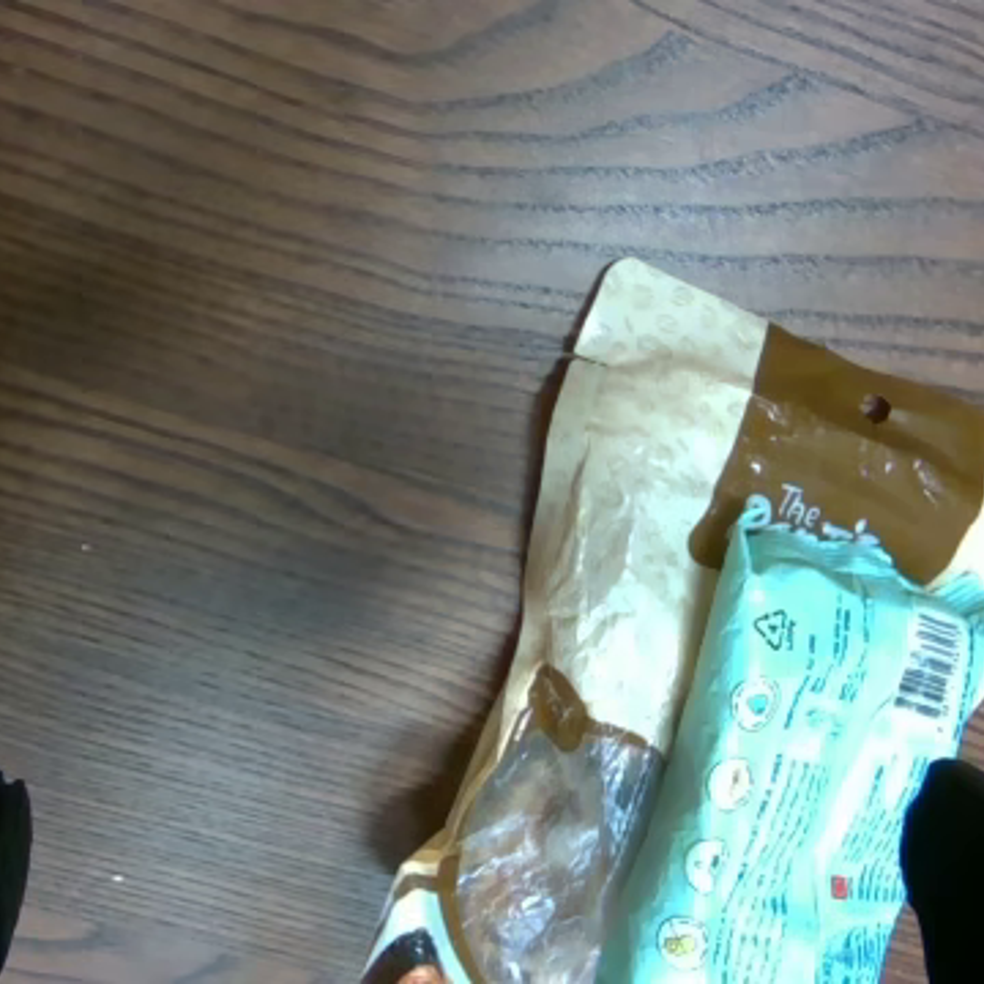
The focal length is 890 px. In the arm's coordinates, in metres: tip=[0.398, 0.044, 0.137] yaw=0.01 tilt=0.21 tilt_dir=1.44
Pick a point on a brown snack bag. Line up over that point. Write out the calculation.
Brown snack bag: at (720, 419)
Spot straight below the gripper: (417, 486)
Error right in the image ≈ 0.073 m
Error up in the image ≈ 0.021 m
Image right, in the arm's axes = (cos(yaw), sin(yaw)) = (cos(0.01), sin(0.01)) = (1.000, 0.010)
Image up, in the arm's axes = (-sin(yaw), cos(yaw)) = (-0.010, 1.000)
Move = error right · image right + error up · image up = 0.073 · (1.000, 0.010) + 0.021 · (-0.010, 1.000) = (0.073, 0.022) m
New position = tip + move = (0.398, 0.044) + (0.073, 0.022) = (0.471, 0.066) m
Length of the move = √(0.073² + 0.022²) = 0.076 m
Lined up already (within 0.02 m)? 0.076 ≥ 0.02, so no
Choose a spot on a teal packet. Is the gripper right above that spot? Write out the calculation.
Teal packet: at (843, 654)
Spot straight below the gripper: (417, 486)
Error right in the image ≈ 0.099 m
Error up in the image ≈ -0.030 m
Image right, in the arm's axes = (cos(yaw), sin(yaw)) = (cos(0.01), sin(0.01)) = (1.000, 0.010)
Image up, in the arm's axes = (-sin(yaw), cos(yaw)) = (-0.010, 1.000)
Move = error right · image right + error up · image up = 0.099 · (1.000, 0.010) + (-0.030) · (-0.010, 1.000) = (0.099, -0.029) m
New position = tip + move = (0.398, 0.044) + (0.099, -0.029) = (0.497, 0.015) m
Length of the move = √(0.099² + (-0.029)²) = 0.103 m
Lined up (within 0.02 m)? 0.103 ≥ 0.02, so no
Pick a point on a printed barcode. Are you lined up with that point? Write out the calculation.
Printed barcode: at (933, 660)
Spot straight below the gripper: (417, 486)
Error right in the image ≈ 0.125 m
Error up in the image ≈ -0.034 m
Image right, in the arm's axes = (cos(yaw), sin(yaw)) = (cos(0.01), sin(0.01)) = (1.000, 0.010)
Image up, in the arm's axes = (-sin(yaw), cos(yaw)) = (-0.010, 1.000)
Move = error right · image right + error up · image up = 0.125 · (1.000, 0.010) + (-0.034) · (-0.010, 1.000) = (0.125, -0.033) m
New position = tip + move = (0.398, 0.044) + (0.125, -0.033) = (0.523, 0.011) m
Length of the move = √(0.125² + (-0.033)²) = 0.129 m
Lined up (within 0.02 m)? 0.129 ≥ 0.02, so no
